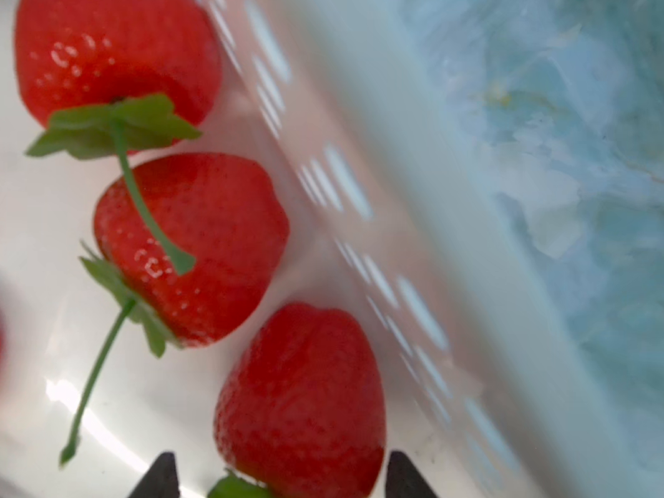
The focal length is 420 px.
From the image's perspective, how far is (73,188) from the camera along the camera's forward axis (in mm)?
103

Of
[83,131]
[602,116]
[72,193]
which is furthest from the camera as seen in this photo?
[602,116]

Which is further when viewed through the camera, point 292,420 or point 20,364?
point 20,364

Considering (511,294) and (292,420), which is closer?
(292,420)

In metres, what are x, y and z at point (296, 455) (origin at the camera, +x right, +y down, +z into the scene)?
(-0.007, 0.037, 0.081)

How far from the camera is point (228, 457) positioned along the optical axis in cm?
8.7

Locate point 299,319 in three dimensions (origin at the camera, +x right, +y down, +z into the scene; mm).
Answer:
(-8, 16, 100)

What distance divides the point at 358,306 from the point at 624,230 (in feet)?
0.249

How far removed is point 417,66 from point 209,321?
8.2cm

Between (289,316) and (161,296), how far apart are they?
0.032m

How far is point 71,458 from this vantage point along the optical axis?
0.113 metres

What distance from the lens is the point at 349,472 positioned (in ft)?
0.277

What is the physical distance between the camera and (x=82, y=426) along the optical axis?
113mm

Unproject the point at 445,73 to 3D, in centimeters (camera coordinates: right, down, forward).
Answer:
(2.9, -4.4, 11.7)

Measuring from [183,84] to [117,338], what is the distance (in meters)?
0.069

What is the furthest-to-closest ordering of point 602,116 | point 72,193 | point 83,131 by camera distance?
1. point 602,116
2. point 72,193
3. point 83,131

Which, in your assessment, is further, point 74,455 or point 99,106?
point 74,455

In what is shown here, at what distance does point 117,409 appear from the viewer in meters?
0.113

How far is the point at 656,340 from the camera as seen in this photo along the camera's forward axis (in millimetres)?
137

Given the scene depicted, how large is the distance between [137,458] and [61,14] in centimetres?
10.9

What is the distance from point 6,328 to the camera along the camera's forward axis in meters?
0.105

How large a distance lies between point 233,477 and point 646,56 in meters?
0.144

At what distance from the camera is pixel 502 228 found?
0.125m
